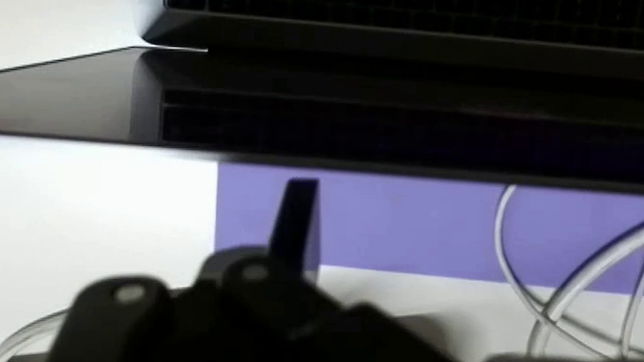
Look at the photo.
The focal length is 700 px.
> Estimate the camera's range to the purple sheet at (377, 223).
0.367 meters
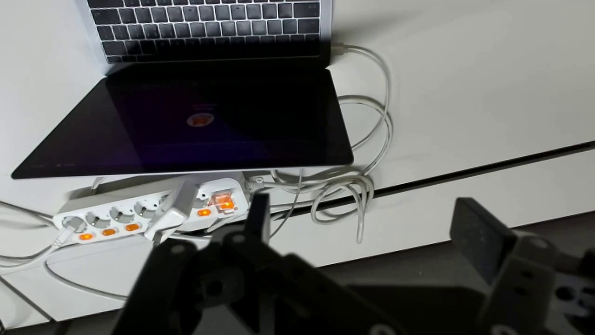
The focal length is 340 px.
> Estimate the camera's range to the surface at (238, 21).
0.420 meters
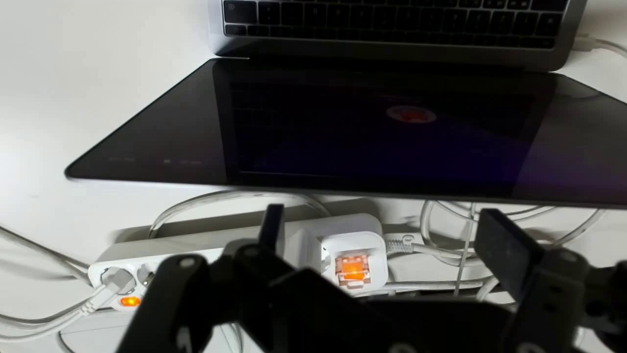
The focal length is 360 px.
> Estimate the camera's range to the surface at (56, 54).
0.323 meters
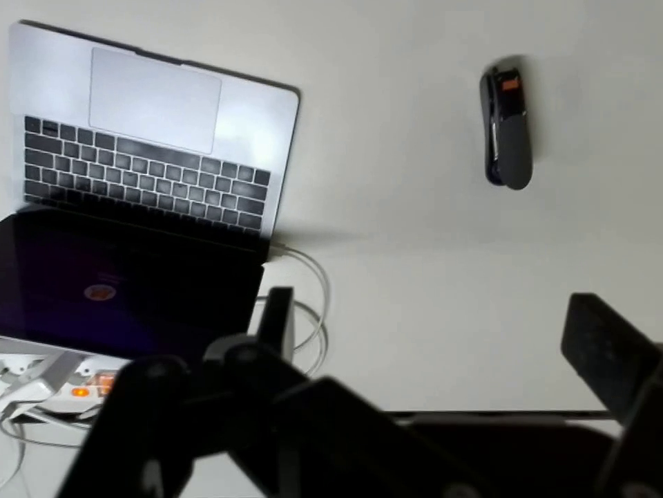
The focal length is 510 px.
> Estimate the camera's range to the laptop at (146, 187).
0.591 meters
